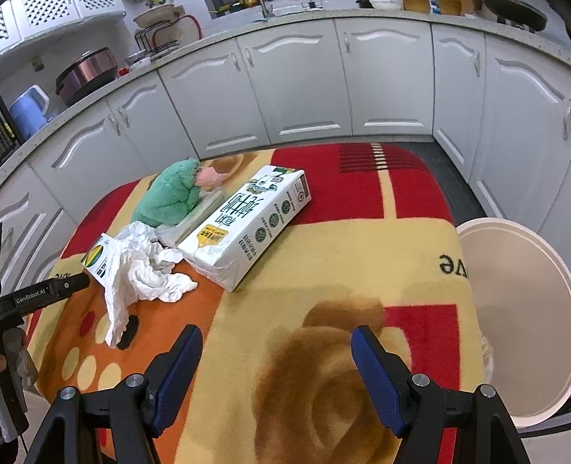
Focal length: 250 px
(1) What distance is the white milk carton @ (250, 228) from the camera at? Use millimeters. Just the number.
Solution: 181
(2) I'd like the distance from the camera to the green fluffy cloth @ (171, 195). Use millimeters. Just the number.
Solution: 222
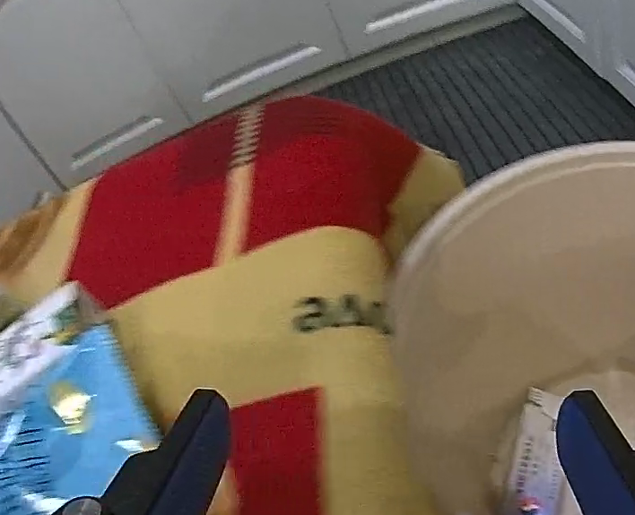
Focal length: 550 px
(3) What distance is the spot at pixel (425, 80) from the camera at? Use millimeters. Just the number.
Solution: 1268
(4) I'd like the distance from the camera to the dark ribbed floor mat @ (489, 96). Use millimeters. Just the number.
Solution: 1131
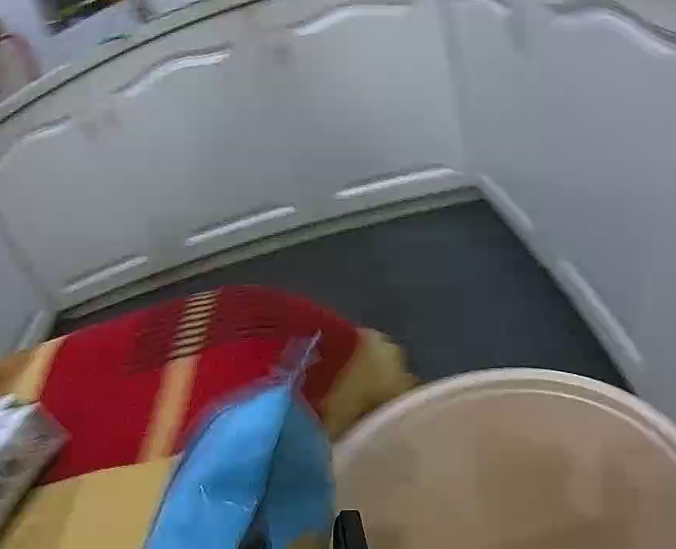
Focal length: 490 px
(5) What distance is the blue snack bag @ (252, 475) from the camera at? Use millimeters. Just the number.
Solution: 79
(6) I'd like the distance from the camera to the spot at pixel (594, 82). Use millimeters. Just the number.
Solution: 614
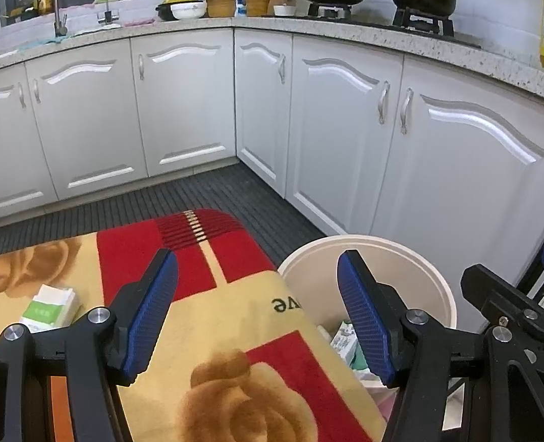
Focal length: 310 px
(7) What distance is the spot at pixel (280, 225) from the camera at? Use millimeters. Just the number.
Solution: 1209
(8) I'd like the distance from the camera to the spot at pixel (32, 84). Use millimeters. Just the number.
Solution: 864
